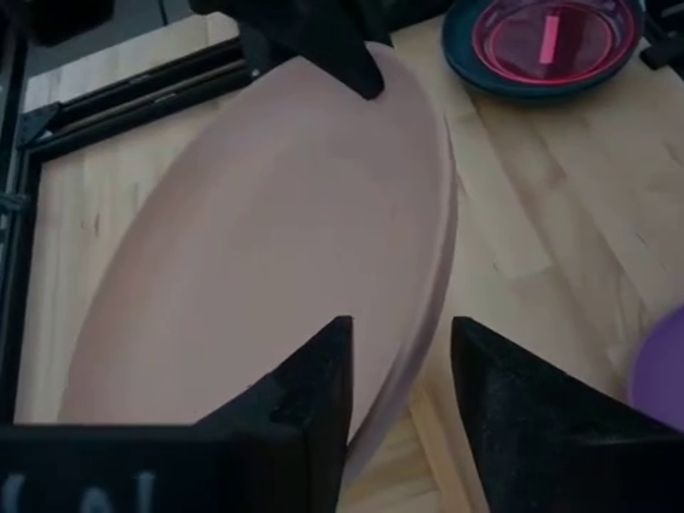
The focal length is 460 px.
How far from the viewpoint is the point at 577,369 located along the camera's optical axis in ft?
1.142

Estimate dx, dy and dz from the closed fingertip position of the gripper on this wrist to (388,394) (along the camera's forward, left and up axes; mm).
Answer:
(-8, 6, -10)

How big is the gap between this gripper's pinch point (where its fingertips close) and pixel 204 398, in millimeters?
106

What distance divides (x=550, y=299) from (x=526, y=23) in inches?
12.85

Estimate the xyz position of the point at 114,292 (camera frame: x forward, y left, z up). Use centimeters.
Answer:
(22.6, 10.9, -1.7)

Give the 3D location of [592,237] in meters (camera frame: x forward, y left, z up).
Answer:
(0.392, -0.220, 0.017)

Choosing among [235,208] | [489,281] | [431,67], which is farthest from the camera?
[431,67]

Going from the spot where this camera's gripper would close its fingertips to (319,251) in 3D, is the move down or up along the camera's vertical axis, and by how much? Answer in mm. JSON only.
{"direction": "up", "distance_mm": 22}

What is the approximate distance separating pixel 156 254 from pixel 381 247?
0.133 m

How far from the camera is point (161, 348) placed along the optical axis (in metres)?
0.211

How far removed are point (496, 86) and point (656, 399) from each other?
1.032 ft

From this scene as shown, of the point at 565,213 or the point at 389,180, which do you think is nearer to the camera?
the point at 389,180

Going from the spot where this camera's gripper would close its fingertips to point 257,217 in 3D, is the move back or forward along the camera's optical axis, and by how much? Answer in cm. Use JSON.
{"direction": "forward", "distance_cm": 10.4}

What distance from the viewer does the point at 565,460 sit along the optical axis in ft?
0.187

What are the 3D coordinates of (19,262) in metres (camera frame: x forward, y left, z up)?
(0.537, 0.364, -0.007)

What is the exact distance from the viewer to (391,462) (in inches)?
13.68

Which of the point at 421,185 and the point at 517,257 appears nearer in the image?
the point at 421,185

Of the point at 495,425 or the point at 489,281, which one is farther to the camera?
the point at 489,281

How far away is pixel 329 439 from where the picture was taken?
74mm

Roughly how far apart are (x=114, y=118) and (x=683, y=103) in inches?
25.70

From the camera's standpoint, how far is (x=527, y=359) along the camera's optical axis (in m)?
0.080

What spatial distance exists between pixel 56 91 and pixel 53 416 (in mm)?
478

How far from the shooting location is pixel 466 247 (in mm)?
419

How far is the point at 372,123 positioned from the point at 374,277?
0.208 feet

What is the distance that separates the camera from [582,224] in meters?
0.400

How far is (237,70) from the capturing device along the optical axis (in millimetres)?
598

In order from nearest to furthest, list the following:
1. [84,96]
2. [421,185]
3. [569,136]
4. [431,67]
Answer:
[421,185]
[569,136]
[431,67]
[84,96]
